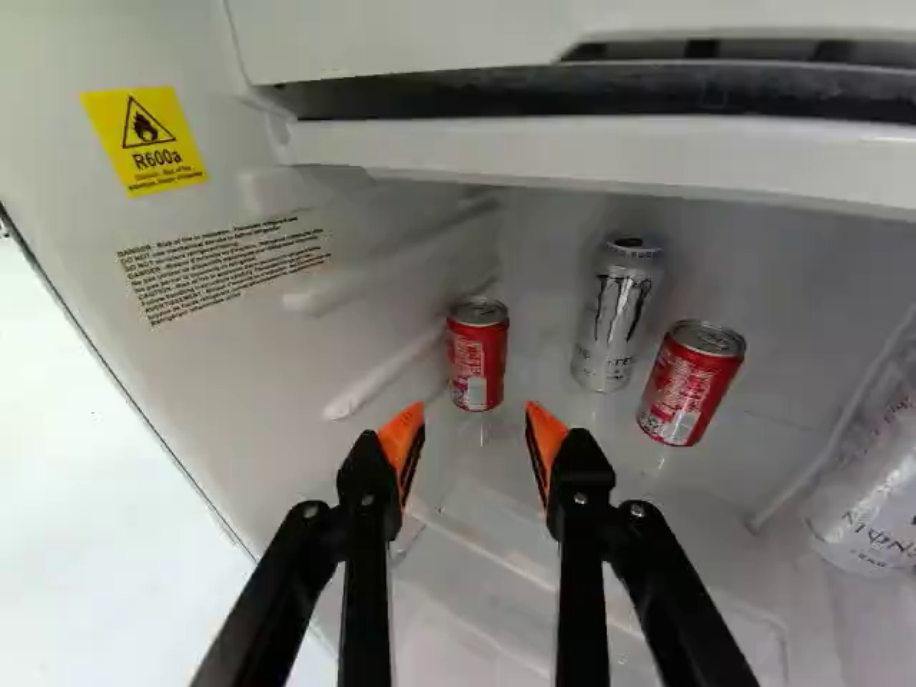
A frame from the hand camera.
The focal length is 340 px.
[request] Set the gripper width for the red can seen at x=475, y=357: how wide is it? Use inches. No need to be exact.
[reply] 2
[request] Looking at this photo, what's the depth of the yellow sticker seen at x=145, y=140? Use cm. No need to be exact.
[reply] 12
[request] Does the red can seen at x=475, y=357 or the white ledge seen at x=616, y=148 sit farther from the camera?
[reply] red can
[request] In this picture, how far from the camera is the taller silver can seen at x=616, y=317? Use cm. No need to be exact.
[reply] 31
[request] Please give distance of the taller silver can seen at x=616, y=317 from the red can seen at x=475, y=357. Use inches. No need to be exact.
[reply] 5
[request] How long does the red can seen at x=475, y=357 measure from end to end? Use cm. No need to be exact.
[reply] 11
